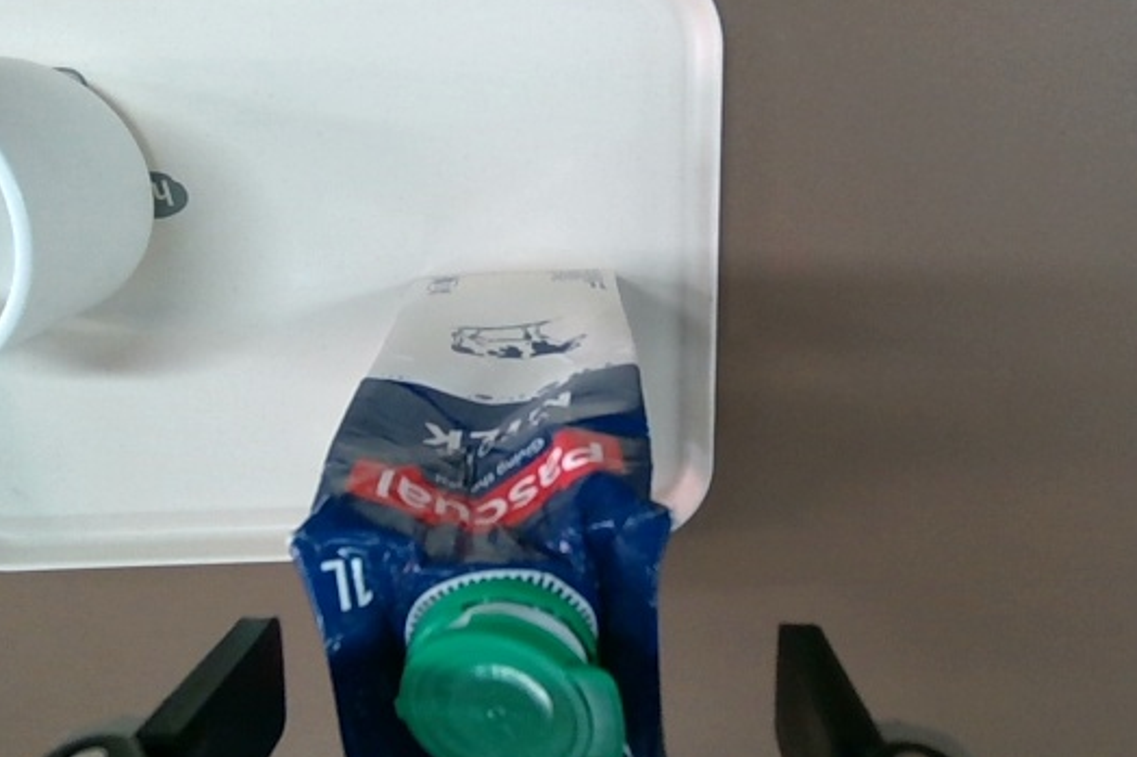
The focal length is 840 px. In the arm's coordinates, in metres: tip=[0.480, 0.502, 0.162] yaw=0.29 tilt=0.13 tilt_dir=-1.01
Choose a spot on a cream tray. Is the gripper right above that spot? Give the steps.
Cream tray: pixel (437, 77)
Spot straight below the gripper: (538, 645)
Gap right in the picture ≈ -0.035 m
Gap up in the picture ≈ 0.117 m
Picture right, in the arm's axes = (cos(yaw), sin(yaw)) = (cos(0.29), sin(0.29)) = (0.958, 0.286)
Picture up, in the arm's axes = (-sin(yaw), cos(yaw)) = (-0.286, 0.958)
Move = gap right × picture right + gap up × picture up = -0.035 × (0.958, 0.286) + 0.117 × (-0.286, 0.958) = (-0.067, 0.102) m
New position = tip + move = (0.480, 0.502) + (-0.067, 0.102) = (0.413, 0.604) m
Length of the move = √((-0.067)² + 0.102²) = 0.122 m
Lined up (within 0.02 m)? 0.122 ≥ 0.02, so no
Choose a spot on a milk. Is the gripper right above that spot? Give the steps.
Milk: pixel (497, 653)
Spot straight below the gripper: (538, 645)
Gap right in the picture ≈ -0.005 m
Gap up in the picture ≈ 0.023 m
Picture right, in the arm's axes = (cos(yaw), sin(yaw)) = (cos(0.29), sin(0.29)) = (0.958, 0.286)
Picture up, in the arm's axes = (-sin(yaw), cos(yaw)) = (-0.286, 0.958)
Move = gap right × picture right + gap up × picture up = -0.005 × (0.958, 0.286) + 0.023 × (-0.286, 0.958) = (-0.011, 0.021) m
New position = tip + move = (0.480, 0.502) + (-0.011, 0.021) = (0.469, 0.523) m
Length of the move = √((-0.011)² + 0.021²) = 0.024 m
Lined up (within 0.02 m)? 0.024 ≥ 0.02, so no
